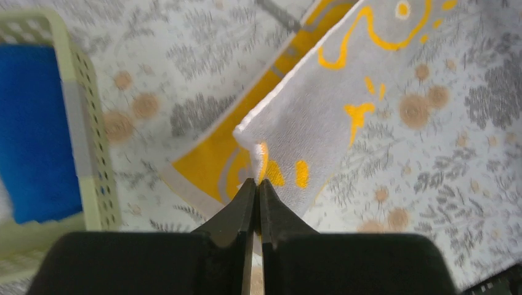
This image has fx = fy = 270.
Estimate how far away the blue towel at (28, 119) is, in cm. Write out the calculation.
True size ≈ 15.3 cm
Edges: (16, 44), (46, 221)
Apparent size = sqrt((46 - 16)^2 + (221 - 44)^2) = 180 px
Depth = focal length * true size / apparent size = 270 * 15.3 / 180 = 22.9 cm
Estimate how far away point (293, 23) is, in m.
0.330
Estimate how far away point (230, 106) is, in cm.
31.0
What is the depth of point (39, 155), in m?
0.221
